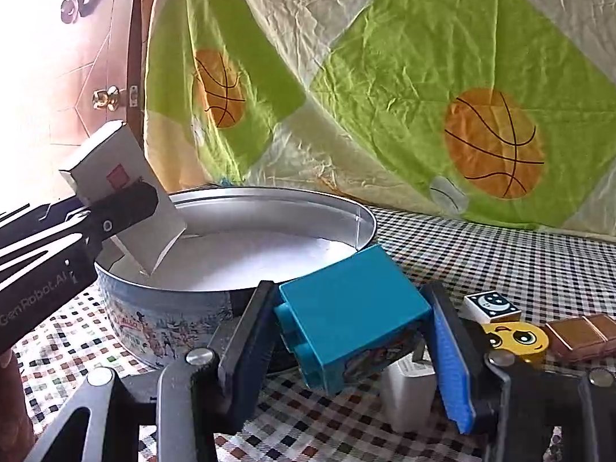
> To centre the yellow face block at (520, 337) in the frame, would a left or right pan of the camera help?
right
> In a 1x2 grid whose cells are indexed by decreasing x, which cell contains the yellow face block at (520, 337), column 0 or column 1?
column 0
